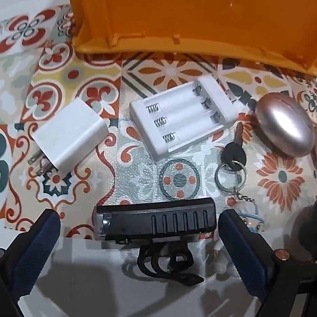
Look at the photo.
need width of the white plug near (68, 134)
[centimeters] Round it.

around 5 centimeters

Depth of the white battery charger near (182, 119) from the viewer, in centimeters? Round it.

around 16 centimeters

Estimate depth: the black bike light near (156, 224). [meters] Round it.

around 0.11 meters

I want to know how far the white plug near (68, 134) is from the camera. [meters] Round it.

around 0.14 meters

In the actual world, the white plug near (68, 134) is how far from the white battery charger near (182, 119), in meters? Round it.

around 0.08 meters

